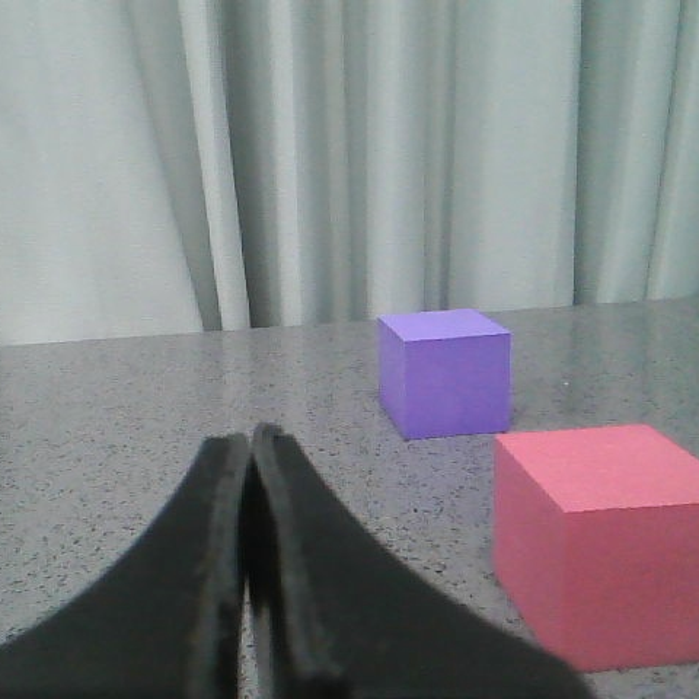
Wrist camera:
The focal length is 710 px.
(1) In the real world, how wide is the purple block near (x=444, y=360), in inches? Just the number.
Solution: 3.0
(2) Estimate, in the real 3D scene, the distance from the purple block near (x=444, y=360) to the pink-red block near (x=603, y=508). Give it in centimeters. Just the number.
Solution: 18.5
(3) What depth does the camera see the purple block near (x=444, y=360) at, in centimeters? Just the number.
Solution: 40.2
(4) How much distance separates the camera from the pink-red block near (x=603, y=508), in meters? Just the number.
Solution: 0.220
